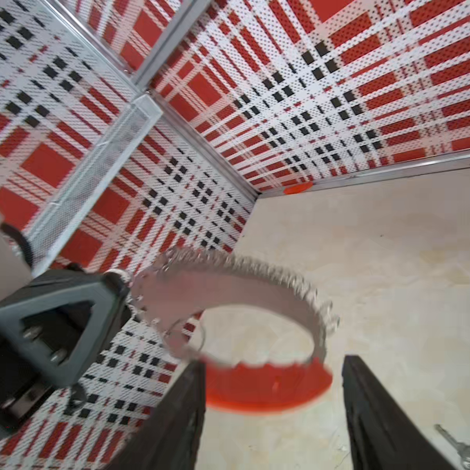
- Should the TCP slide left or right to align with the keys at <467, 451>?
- right
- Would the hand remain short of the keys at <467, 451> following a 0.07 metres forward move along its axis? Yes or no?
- yes
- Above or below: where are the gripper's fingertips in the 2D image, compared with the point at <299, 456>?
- above
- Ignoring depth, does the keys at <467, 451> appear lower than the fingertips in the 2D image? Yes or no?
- yes
